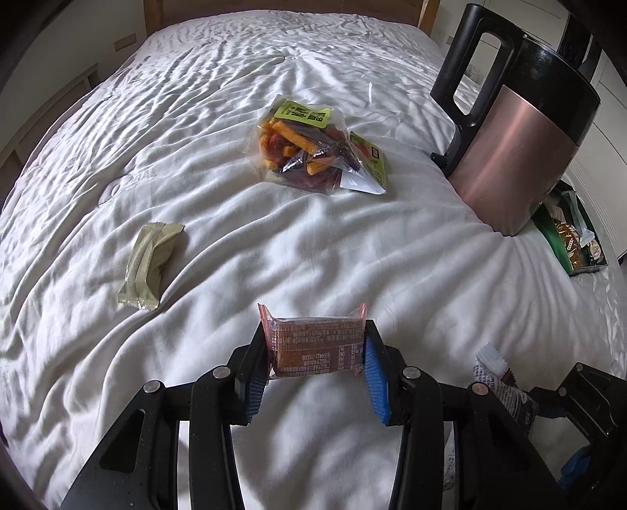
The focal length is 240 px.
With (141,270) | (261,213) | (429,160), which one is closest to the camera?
(141,270)

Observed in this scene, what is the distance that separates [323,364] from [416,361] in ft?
0.256

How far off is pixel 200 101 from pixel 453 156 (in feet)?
1.211

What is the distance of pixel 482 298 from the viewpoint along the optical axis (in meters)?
0.160

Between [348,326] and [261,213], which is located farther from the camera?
[261,213]

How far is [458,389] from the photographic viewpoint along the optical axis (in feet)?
0.221

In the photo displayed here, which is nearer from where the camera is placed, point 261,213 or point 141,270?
point 141,270

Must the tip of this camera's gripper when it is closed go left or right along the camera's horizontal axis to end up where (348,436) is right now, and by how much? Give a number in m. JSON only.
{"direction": "right", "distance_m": 0.021}

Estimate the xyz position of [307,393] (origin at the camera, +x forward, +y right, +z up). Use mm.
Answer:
(125, -4, -74)

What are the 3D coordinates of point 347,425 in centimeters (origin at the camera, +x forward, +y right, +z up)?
(11.9, 2.0, -9.5)

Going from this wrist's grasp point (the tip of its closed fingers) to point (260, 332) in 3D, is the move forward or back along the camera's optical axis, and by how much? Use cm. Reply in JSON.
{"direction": "back", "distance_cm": 3.0}

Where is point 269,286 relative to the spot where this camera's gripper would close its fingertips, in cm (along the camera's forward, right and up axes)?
(2.3, -2.9, 2.1)

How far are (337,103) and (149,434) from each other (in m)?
0.366

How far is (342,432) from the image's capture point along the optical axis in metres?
0.117

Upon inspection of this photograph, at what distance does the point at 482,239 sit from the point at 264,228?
0.201 meters

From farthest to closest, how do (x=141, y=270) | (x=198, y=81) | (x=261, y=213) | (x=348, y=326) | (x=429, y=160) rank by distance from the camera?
(x=198, y=81)
(x=429, y=160)
(x=261, y=213)
(x=141, y=270)
(x=348, y=326)

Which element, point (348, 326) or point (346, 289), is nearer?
point (348, 326)

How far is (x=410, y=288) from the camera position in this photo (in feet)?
0.522

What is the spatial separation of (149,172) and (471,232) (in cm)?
31.6

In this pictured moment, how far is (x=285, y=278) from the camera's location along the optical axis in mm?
158

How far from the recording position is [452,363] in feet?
0.455

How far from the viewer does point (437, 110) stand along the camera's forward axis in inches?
12.73

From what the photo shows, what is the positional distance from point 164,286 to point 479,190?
0.323 meters

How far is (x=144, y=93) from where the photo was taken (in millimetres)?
298

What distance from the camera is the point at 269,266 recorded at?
6.28 inches

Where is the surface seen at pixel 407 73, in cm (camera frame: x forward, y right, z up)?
(44.5, 24.3, 50.0)

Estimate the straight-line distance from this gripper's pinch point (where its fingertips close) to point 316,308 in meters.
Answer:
0.019
